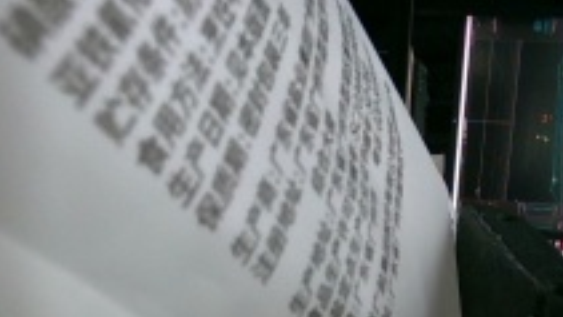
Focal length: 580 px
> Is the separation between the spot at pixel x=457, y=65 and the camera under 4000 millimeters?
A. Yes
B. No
A.
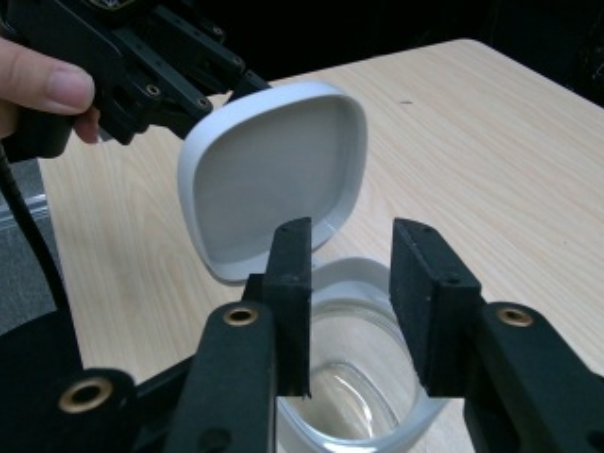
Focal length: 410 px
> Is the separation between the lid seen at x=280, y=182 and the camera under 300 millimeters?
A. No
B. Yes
B.
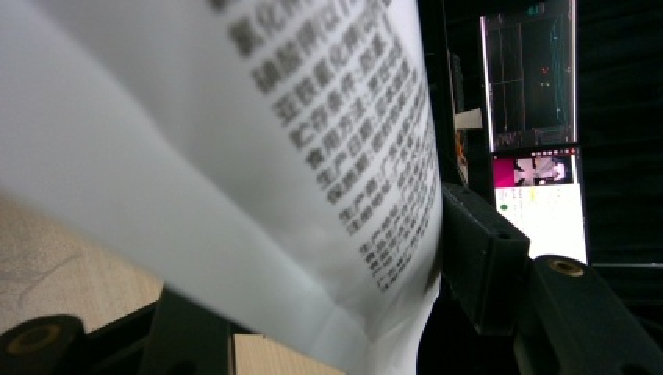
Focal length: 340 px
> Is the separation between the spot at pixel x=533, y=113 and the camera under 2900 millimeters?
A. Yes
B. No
A.
